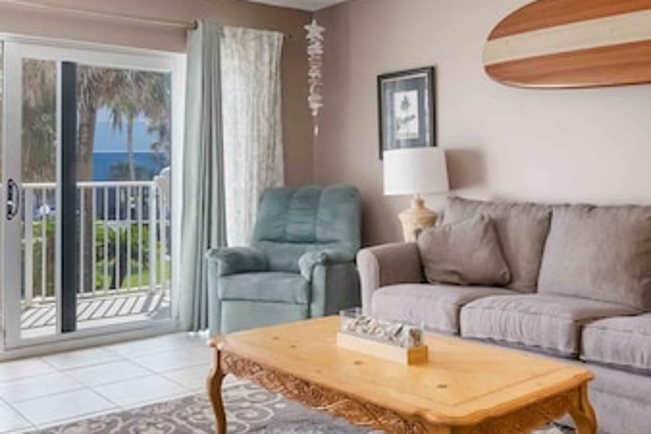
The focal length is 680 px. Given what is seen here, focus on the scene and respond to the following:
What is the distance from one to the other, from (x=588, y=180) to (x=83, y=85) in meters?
3.12

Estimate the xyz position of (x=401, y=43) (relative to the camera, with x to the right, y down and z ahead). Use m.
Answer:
(0.52, -1.21, 4.75)

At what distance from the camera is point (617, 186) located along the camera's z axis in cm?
373

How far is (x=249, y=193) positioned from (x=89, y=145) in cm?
118

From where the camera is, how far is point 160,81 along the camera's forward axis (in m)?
4.72

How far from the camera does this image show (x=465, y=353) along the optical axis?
8.04 ft

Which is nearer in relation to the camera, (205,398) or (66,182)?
(205,398)

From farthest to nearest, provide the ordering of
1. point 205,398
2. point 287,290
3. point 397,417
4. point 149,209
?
point 149,209 → point 287,290 → point 205,398 → point 397,417

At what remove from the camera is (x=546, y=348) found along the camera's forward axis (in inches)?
116

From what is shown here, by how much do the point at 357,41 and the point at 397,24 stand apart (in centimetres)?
41

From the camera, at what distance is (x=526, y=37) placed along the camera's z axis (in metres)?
3.97

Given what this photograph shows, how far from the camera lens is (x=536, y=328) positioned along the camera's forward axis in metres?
2.96

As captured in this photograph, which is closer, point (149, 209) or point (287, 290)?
point (287, 290)

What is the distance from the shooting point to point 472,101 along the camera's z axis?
4359 millimetres

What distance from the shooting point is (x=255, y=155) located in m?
4.92

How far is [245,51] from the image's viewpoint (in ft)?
16.0

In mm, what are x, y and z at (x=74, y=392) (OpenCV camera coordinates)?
(-1295, 901, 3388)

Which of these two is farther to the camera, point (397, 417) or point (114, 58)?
point (114, 58)

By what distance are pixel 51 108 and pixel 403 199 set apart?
8.02 feet

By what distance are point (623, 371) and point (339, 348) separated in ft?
3.63

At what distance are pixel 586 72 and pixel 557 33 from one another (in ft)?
0.95

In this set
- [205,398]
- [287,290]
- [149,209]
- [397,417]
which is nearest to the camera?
[397,417]

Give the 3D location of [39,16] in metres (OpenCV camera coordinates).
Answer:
(-1.78, -1.24, 4.03)
